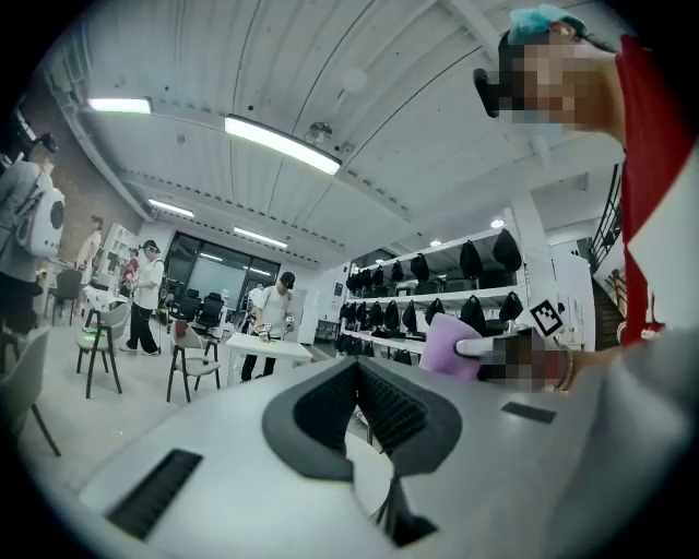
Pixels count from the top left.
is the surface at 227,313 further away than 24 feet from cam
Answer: nope
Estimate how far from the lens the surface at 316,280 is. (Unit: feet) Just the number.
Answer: 16.4
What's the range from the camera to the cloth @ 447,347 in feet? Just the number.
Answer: 0.8
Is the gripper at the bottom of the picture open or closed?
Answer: The gripper looks closed or nearly so, with its dark jaws meeting at the tips.
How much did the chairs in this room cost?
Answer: The photo can't show what the chairs cost, so I can't tell.
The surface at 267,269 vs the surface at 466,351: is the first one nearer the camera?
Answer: nope
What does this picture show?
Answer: A fisheye view over a gripper's dark jaws shows a bright room with chairs, several people, a white table, shelves lined with black bags, and a person in red close by on the right near a purple object.
